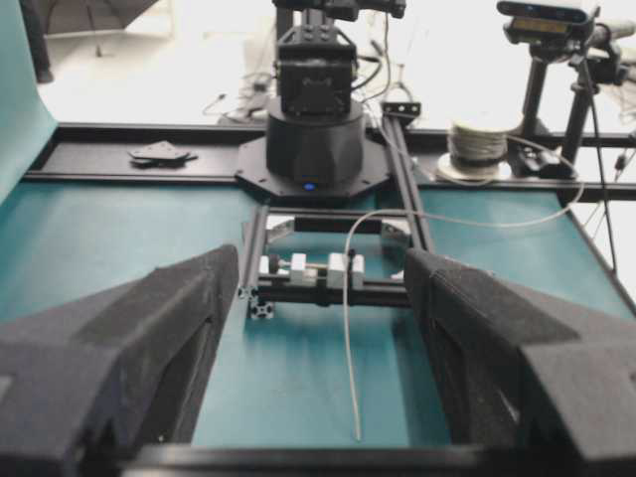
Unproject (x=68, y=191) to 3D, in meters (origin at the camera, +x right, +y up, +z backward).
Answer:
(-0.303, 0.054, -0.800)

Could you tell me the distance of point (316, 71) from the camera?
2.474 ft

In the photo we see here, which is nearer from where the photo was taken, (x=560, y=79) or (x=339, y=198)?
(x=339, y=198)

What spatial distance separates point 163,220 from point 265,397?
0.31 metres

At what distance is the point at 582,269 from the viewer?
67.5 centimetres

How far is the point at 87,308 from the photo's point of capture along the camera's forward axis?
106mm

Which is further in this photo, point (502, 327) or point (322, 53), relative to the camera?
point (322, 53)

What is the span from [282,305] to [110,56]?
9.391ft

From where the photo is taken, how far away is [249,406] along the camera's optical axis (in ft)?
1.64

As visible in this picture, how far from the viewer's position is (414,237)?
2.168 feet

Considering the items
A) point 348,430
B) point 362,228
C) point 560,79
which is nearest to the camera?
point 348,430

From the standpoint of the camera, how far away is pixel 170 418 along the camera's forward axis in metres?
0.12

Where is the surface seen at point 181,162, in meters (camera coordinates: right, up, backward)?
(-0.175, 0.100, -0.882)

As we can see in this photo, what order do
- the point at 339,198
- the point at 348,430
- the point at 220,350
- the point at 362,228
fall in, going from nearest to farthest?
the point at 348,430
the point at 220,350
the point at 362,228
the point at 339,198

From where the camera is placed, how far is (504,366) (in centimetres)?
10.3

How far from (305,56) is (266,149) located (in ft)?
0.46

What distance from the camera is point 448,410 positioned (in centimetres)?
13.3

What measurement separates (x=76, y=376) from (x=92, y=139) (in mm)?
919

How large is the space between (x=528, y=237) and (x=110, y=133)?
61.2cm

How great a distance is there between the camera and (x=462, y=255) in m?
0.69

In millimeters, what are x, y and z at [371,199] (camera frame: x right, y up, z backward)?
(81, 44, -798)

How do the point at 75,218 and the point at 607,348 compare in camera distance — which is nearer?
the point at 607,348

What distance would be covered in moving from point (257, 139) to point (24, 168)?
0.33 meters
